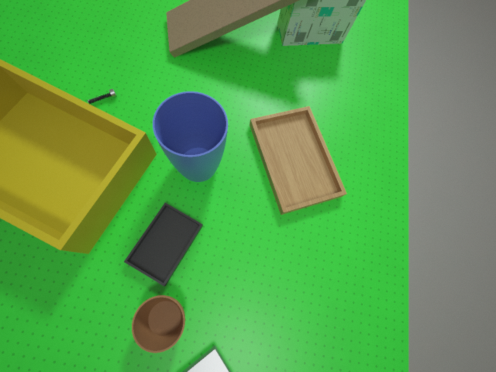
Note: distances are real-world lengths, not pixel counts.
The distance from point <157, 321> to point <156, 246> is 78 mm.
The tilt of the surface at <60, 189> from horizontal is 0°.
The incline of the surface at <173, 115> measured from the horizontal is 87°.
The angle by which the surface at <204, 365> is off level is 1°.
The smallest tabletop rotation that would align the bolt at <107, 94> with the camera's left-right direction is 30°.
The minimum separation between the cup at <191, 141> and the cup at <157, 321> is 125 mm.
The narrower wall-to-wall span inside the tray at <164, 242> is 47 mm.
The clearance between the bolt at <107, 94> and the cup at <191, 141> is 118 mm.
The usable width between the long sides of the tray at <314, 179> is 77 mm.
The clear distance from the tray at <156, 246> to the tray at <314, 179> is 96 mm.
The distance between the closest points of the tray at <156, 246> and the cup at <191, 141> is 38 mm.
